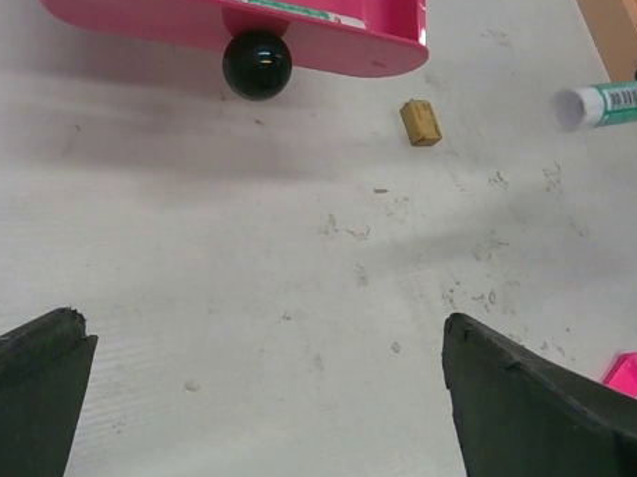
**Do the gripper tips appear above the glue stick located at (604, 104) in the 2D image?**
no

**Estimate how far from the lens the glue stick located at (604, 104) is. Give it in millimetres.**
260 mm

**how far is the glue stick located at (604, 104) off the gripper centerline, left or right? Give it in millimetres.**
right: 144 mm

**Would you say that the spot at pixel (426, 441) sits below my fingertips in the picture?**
yes

